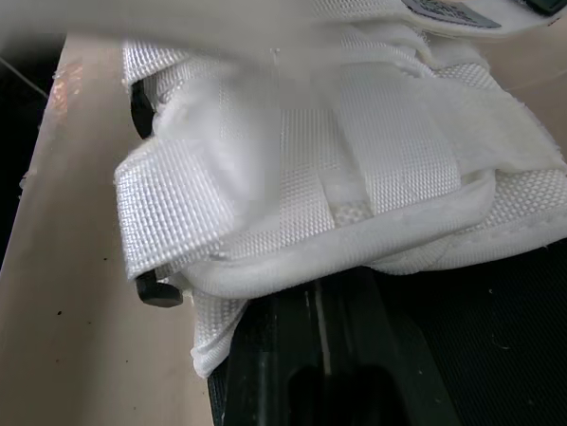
[request] Pick the farther one: the point at x=26, y=305 or the point at x=422, y=105.
[reply] point at x=26, y=305
[request] how far away is the point at x=232, y=141 from the camera in this shot
(Unit: meters) Number only.
[reply] 0.069
[request] Who is nearer to the camera, the point at x=265, y=22 or the point at x=157, y=369?
[reply] point at x=265, y=22
[request] How far does the point at x=440, y=157 lie from the point of view of this shot? (Unit: meters) Number only.
[reply] 0.071
[request] Distance of the point at x=155, y=25 from camera < 0.2 m? Yes or no?
[reply] Yes.
